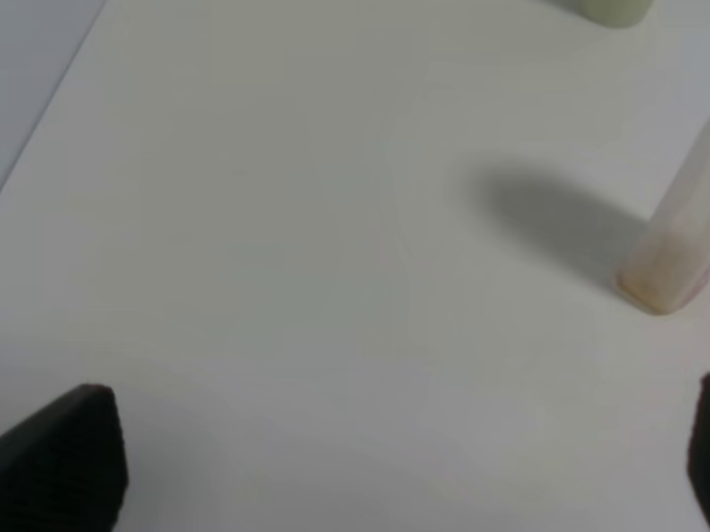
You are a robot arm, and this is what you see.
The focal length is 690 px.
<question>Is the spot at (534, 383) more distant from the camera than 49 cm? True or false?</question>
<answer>False.</answer>
